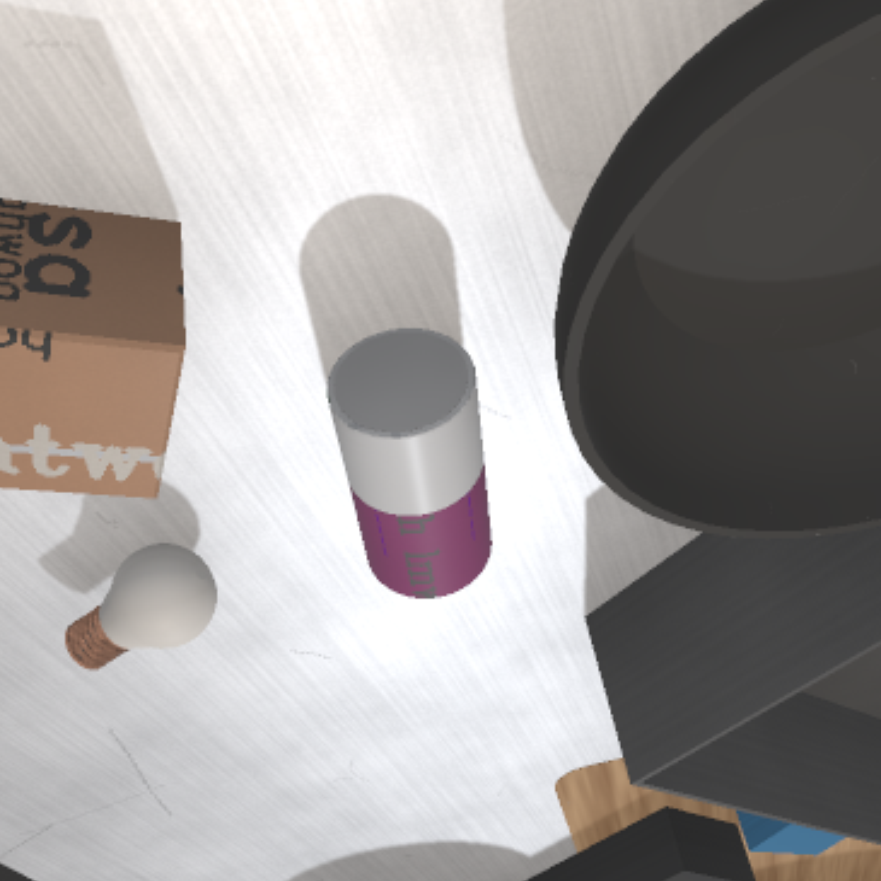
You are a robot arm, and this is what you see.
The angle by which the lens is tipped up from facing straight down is 49 deg.
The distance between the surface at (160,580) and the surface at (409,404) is 70 millimeters.
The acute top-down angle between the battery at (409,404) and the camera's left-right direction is 85 deg.
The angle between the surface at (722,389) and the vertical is 46 deg.
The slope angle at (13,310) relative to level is 90 deg.
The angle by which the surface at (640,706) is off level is 90 deg.
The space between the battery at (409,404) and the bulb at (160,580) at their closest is 33 millimeters.
